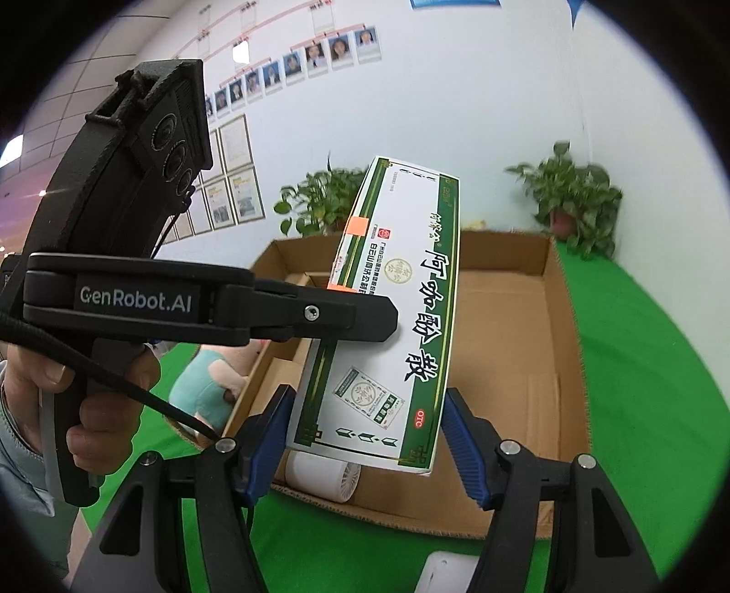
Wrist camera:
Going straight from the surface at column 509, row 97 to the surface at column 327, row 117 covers 775 millimeters.
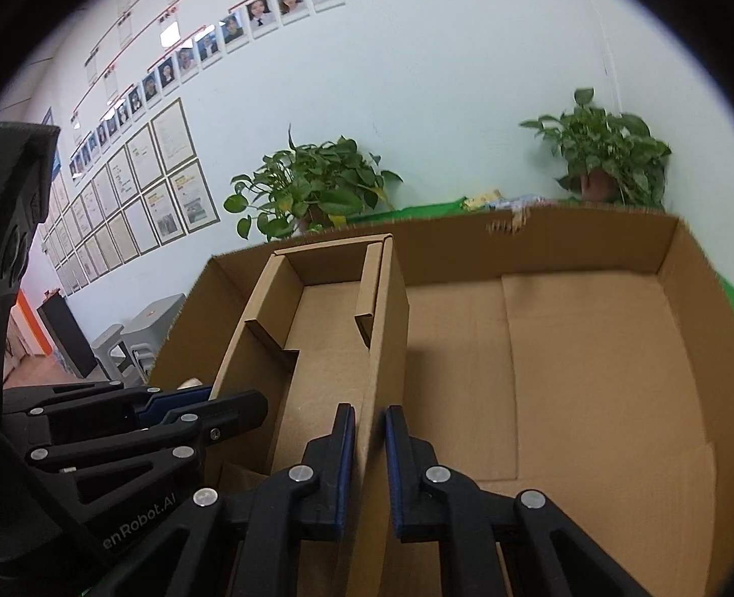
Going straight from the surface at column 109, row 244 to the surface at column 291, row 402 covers 2171 millimeters.
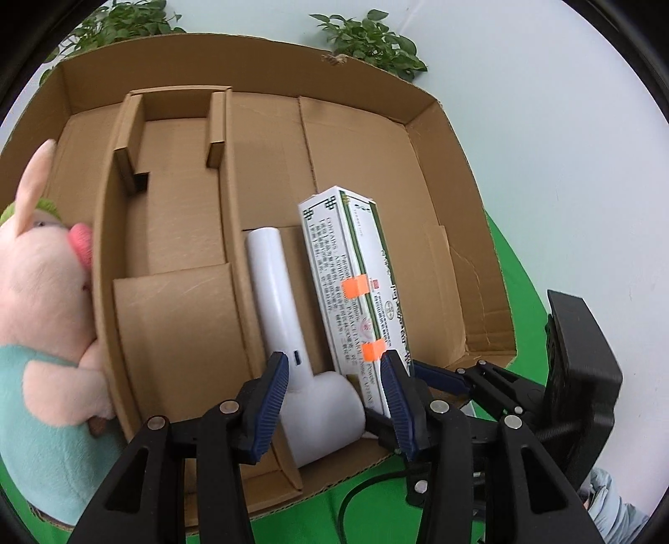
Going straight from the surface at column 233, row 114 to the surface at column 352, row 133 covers 133 millimeters.
